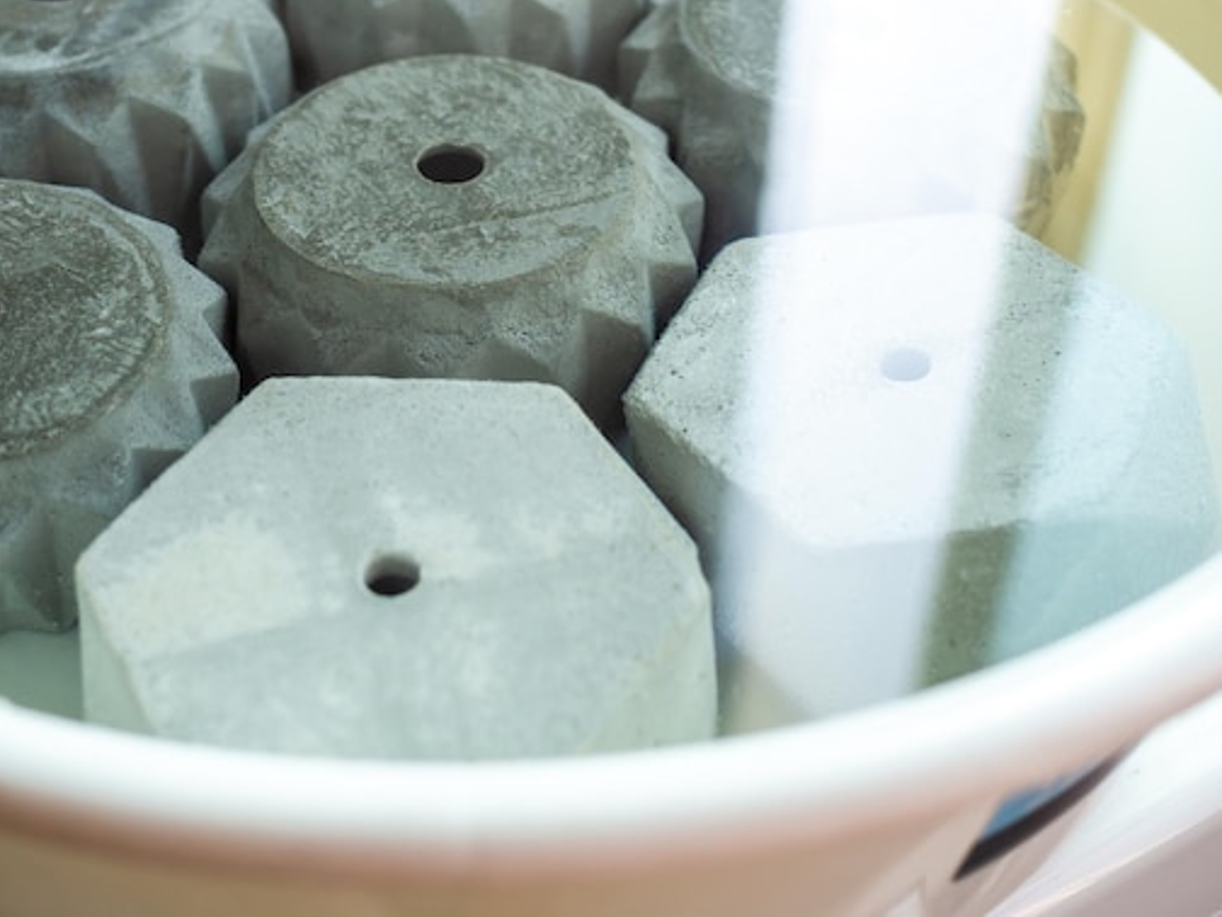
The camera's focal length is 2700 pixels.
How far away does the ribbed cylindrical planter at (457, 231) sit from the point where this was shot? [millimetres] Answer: 505 millimeters.
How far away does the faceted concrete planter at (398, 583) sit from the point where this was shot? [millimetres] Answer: 441 millimeters.
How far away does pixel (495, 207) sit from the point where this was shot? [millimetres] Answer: 509 millimeters.
